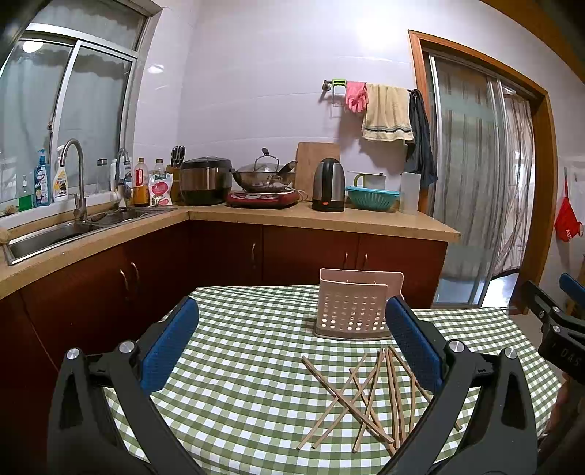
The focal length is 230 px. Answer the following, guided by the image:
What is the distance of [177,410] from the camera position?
0.24 metres

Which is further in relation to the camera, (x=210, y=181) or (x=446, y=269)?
(x=446, y=269)

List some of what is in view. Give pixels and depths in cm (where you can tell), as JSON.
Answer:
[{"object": "pale pink perforated utensil holder", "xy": [350, 311], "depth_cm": 43.4}, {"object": "green checked tablecloth", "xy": [248, 369], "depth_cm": 36.2}, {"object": "sink", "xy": [61, 234]}]

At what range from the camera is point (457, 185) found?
1.35 m

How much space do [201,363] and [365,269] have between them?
26.03 inches

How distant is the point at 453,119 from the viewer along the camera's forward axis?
1.23 meters

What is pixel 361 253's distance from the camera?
2.661ft

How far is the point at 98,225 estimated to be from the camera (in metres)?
0.59

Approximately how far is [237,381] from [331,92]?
1.46 m

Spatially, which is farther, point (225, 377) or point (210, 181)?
point (210, 181)

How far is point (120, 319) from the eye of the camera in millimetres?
550

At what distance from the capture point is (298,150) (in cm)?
128.5

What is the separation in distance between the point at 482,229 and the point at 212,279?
6.468ft

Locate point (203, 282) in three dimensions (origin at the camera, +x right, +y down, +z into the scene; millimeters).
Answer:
(-425, 225, 1005)

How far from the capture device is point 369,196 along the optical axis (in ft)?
3.35

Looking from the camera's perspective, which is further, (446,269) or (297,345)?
(446,269)

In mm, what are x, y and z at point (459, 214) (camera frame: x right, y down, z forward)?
(1305, -166, 1398)

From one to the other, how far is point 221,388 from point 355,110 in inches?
51.25
